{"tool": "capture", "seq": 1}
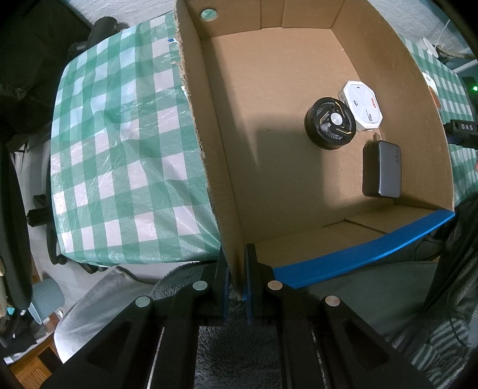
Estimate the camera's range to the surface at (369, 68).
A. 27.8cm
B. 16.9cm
B
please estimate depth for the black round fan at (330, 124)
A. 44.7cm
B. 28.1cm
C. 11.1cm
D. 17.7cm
D
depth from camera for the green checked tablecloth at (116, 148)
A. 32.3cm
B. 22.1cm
B
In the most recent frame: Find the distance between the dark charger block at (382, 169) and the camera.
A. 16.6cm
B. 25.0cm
A
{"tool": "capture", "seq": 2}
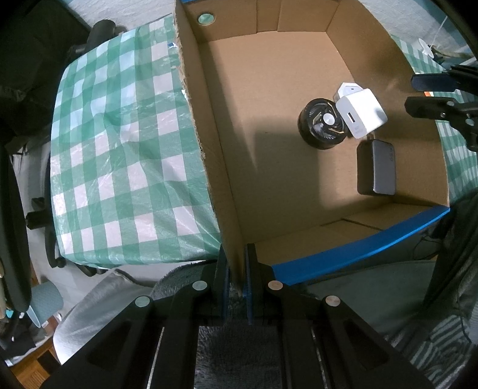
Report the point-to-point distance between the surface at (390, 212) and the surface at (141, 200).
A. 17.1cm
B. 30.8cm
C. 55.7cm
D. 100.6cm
B
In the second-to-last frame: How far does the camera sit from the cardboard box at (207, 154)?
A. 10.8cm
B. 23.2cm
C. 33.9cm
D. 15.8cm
A
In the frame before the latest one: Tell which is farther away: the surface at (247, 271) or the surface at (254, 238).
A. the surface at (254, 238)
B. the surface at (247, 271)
A
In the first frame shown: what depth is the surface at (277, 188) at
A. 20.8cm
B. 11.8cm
A
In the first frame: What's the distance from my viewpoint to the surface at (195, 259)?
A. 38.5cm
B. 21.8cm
B
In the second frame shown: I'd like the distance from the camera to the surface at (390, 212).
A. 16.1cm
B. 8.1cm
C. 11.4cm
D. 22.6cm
A
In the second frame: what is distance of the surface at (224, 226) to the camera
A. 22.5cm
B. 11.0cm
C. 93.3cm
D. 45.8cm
B
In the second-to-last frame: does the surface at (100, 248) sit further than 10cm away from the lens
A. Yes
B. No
A
